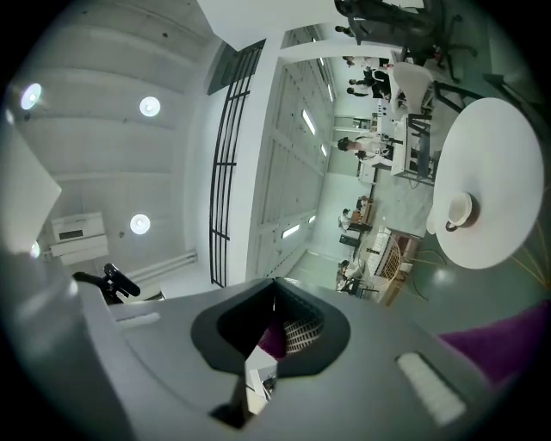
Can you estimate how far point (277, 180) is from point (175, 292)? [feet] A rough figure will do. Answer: 11 ft.
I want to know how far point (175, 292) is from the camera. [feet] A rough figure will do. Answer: 7 ft.
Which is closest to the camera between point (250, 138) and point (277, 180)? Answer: Point (250, 138).
